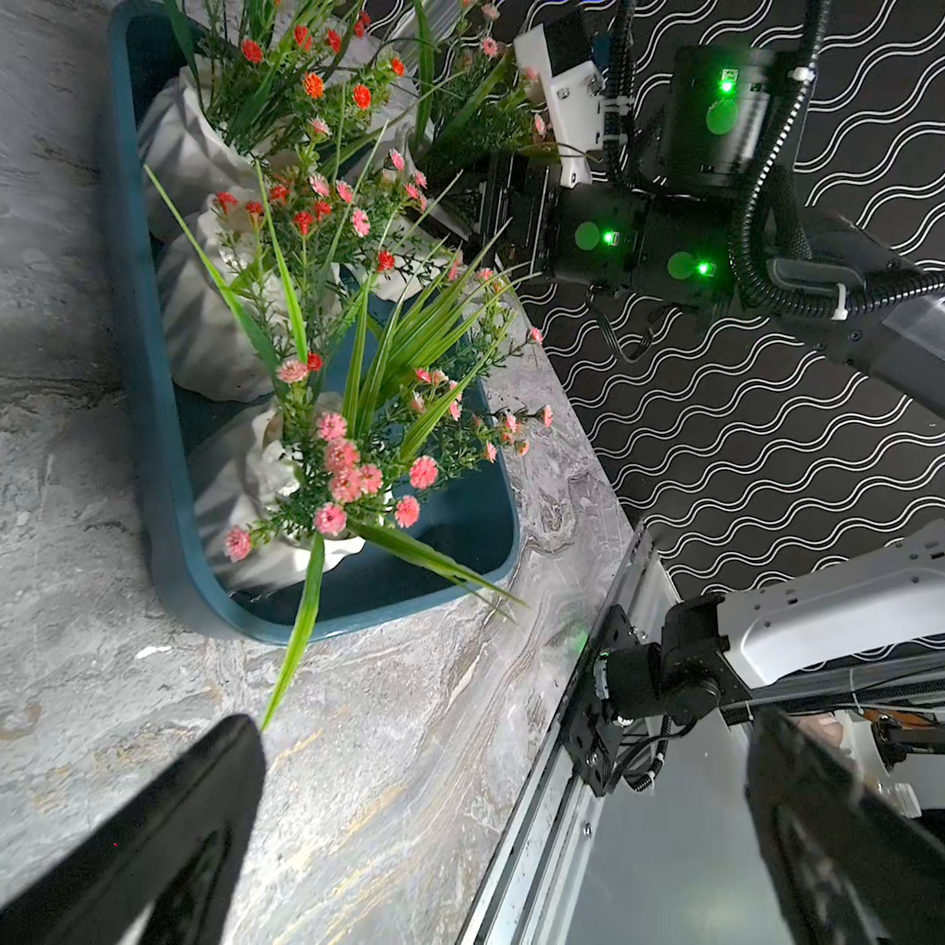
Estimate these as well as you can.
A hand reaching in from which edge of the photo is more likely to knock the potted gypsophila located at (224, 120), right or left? Left
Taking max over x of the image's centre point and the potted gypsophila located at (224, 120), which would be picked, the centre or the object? The centre
